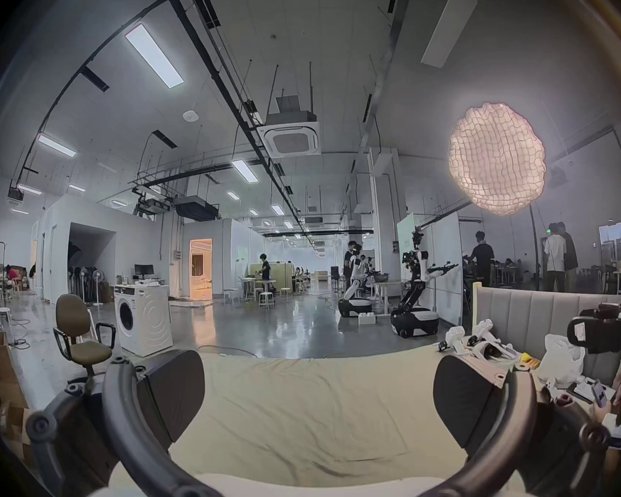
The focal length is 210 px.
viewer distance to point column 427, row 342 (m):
2.21
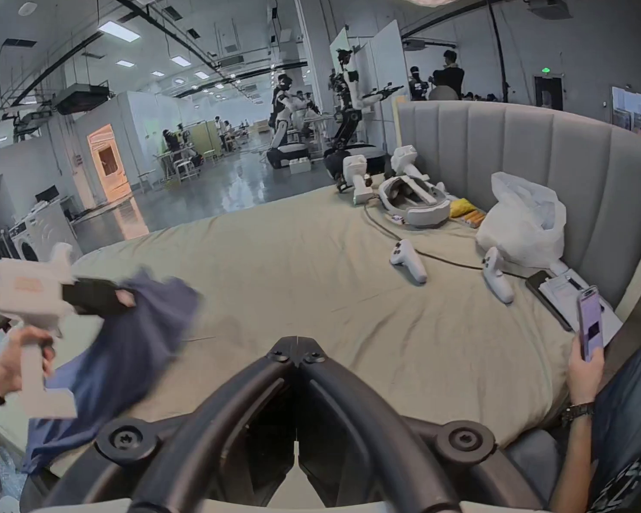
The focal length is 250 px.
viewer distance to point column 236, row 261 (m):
0.71
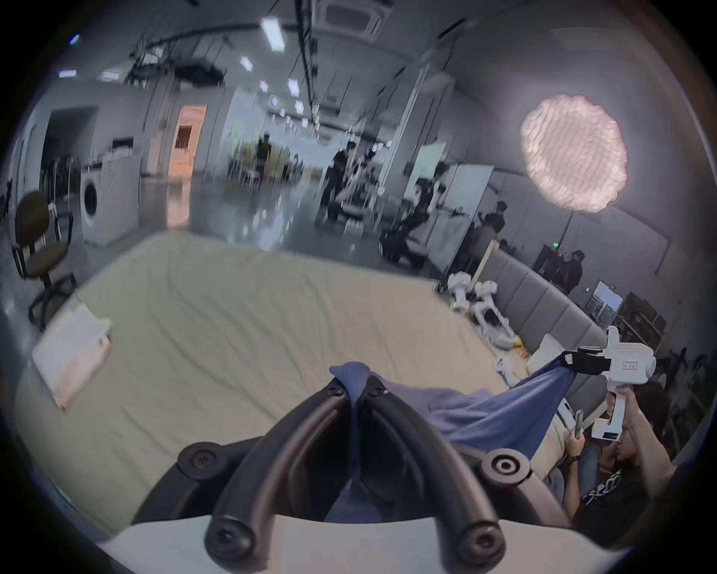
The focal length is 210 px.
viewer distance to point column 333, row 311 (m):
0.70
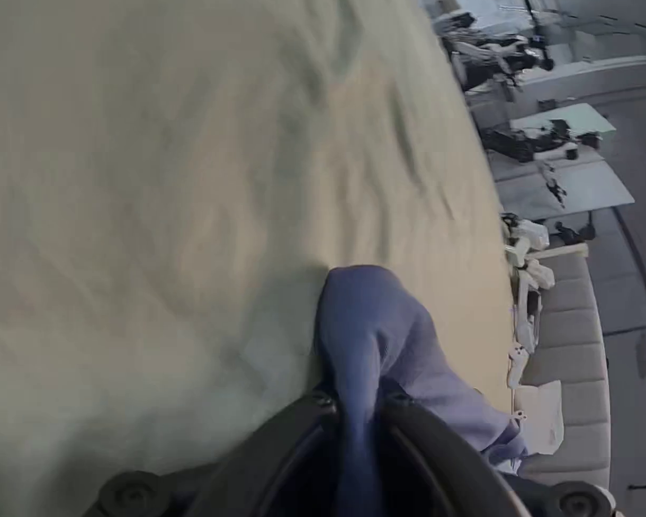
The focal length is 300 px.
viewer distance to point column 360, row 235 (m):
0.15
